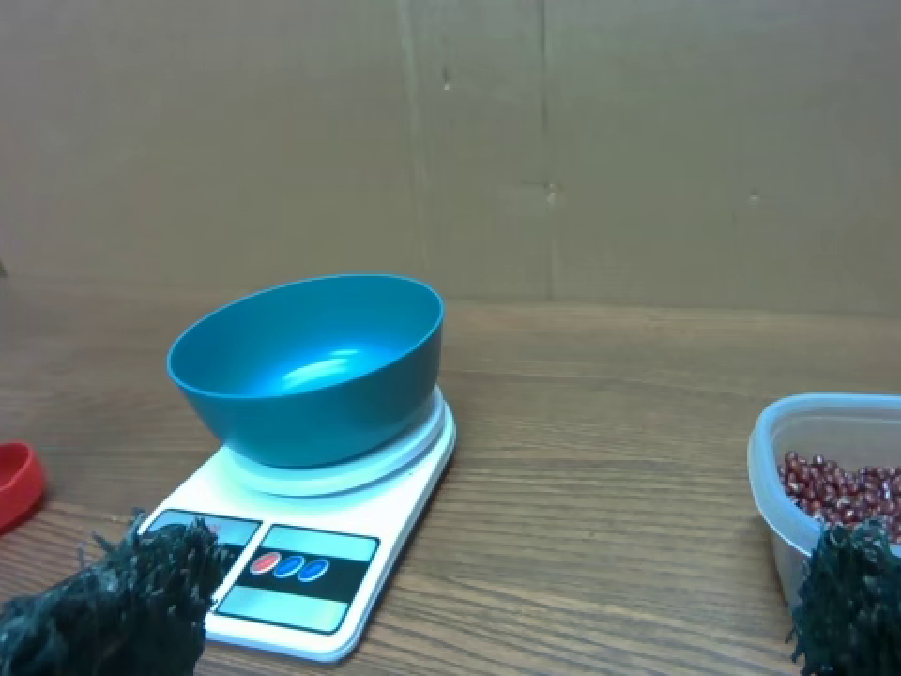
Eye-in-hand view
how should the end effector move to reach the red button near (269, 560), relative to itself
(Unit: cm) 13.1 to the left, then 16.9 down, then 16.7 forward
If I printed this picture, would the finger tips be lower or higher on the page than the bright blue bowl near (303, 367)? lower
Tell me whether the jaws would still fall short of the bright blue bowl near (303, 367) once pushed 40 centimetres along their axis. no
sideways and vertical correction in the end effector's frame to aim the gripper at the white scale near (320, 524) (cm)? 11.0 to the left, then 16.4 down
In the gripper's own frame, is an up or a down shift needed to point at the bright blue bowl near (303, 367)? down
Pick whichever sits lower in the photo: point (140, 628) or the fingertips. point (140, 628)
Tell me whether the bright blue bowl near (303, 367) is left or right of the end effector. left
